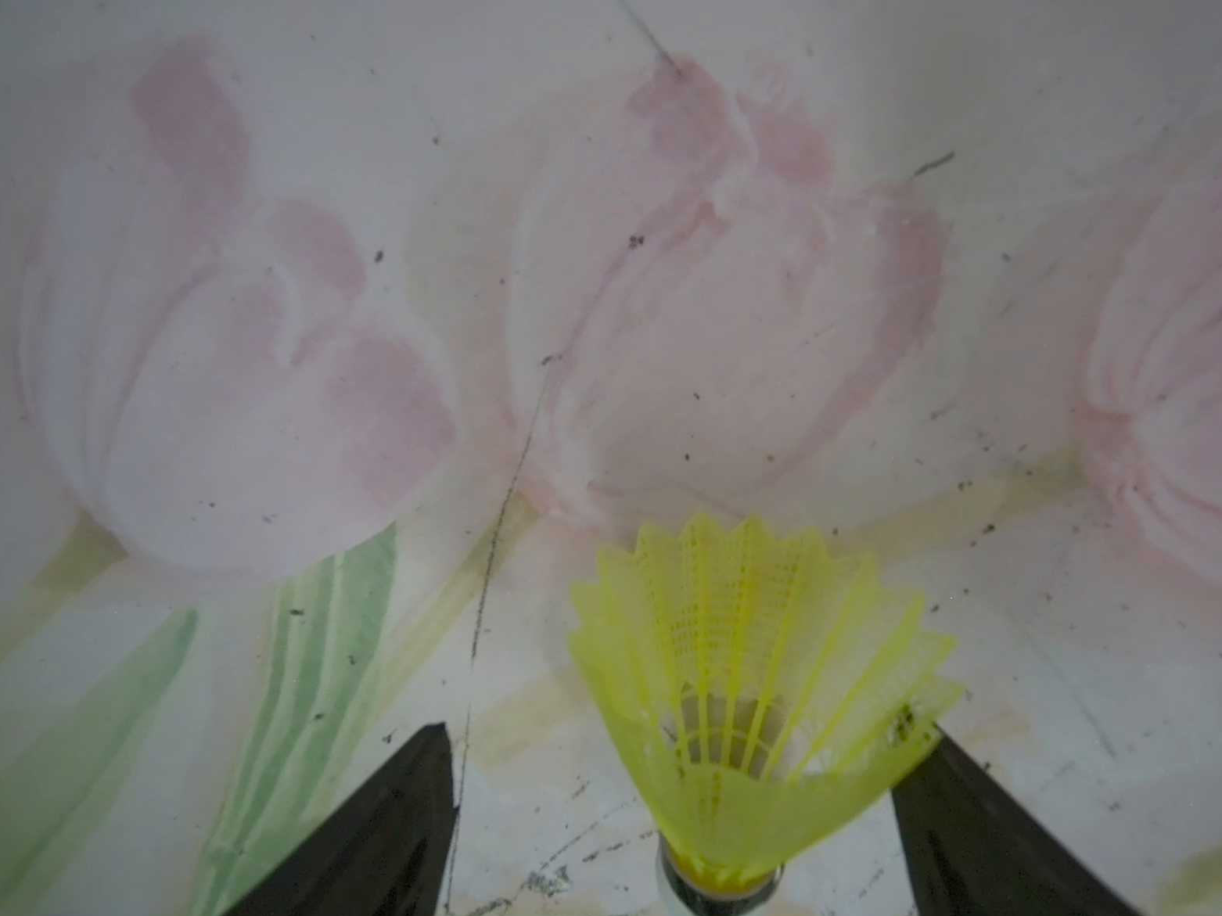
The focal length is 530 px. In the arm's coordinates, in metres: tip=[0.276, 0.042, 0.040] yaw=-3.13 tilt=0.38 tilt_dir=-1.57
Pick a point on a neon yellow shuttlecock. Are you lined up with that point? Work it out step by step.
Neon yellow shuttlecock: at (773, 692)
Going straight down, the gripper lands at: (674, 674)
Error right in the image ≈ 0.023 m
Error up in the image ≈ -0.004 m
Image right, in the arm's axes = (cos(yaw), sin(yaw)) = (cos(-3.13), sin(-3.13)) = (-1.000, -0.012)
Image up, in the arm's axes = (-sin(yaw), cos(yaw)) = (0.012, -1.000)
Move = error right × image right + error up × image up = 0.023 × (-1.000, -0.012) + (-0.004) × (0.012, -1.000) = (-0.023, 0.004) m
New position = tip + move = (0.276, 0.042) + (-0.023, 0.004) = (0.253, 0.046) m
Distance to move = √((-0.023)² + 0.004²) = 0.023 m
Lined up (within 0.02 m)? 0.023 ≥ 0.02, so no
